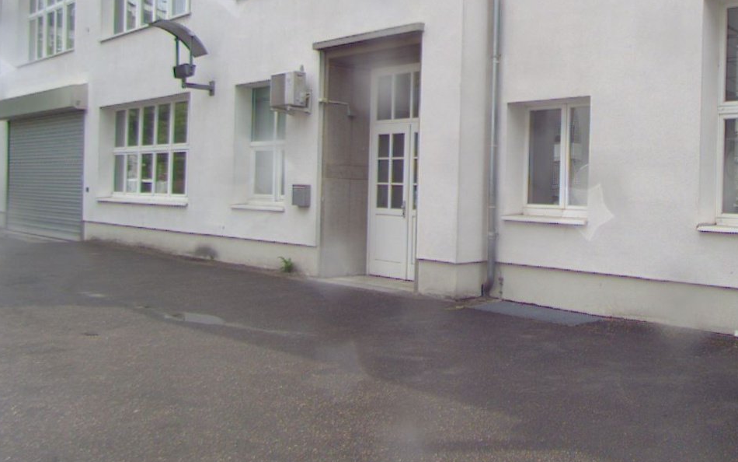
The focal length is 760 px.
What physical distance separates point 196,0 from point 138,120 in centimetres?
414

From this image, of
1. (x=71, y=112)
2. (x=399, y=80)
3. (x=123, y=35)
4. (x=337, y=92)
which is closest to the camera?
(x=337, y=92)

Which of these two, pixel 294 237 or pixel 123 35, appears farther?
pixel 123 35

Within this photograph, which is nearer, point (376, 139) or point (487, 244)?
point (487, 244)

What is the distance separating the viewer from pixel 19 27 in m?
24.5

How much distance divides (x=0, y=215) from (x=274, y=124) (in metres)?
15.4

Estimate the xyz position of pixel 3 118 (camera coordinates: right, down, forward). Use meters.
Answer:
(-10.96, -3.33, 25.28)

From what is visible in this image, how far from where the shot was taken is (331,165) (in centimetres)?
1226

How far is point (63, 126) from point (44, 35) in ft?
13.0

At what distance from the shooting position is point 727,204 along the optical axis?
27.0 feet

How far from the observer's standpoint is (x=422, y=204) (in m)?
10.3

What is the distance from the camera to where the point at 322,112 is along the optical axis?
12.2 m

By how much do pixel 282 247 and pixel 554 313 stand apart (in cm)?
543

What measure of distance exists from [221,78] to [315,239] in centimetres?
401

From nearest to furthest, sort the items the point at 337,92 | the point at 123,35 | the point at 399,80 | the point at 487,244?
the point at 487,244 < the point at 337,92 < the point at 399,80 < the point at 123,35

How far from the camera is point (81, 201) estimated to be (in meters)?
20.1

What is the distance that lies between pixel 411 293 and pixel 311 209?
298cm

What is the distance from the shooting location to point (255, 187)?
48.3 ft

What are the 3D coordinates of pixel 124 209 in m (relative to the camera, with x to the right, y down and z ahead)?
(-5.31, -0.49, 18.07)

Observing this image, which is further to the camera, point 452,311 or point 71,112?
point 71,112

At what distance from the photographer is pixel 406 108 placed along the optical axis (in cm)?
1174

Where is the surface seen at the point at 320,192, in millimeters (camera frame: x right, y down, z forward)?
(-725, -591, 12245)

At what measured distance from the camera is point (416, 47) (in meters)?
10.3
